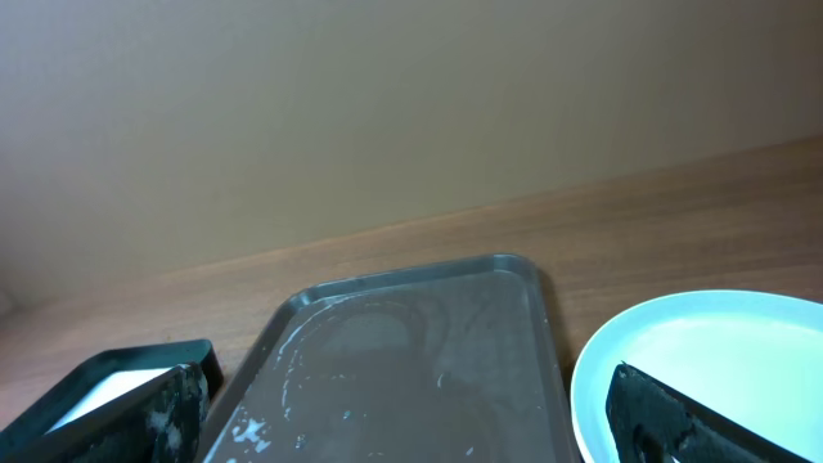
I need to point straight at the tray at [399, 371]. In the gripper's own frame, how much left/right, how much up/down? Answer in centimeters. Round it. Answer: The in-plane displacement from the gripper axis to the tray at [399, 371] amounts to 1 centimeter to the left and 19 centimeters down.
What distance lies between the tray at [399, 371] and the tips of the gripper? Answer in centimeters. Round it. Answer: Close to 28 centimeters.
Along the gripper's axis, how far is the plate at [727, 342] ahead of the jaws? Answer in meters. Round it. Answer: About 0.15 meters.
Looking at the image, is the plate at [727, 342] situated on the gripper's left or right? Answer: Right, as far as I can tell.
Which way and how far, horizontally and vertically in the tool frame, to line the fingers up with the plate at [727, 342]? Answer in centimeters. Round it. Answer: Shift 21 centimeters to the right and 11 centimeters down.
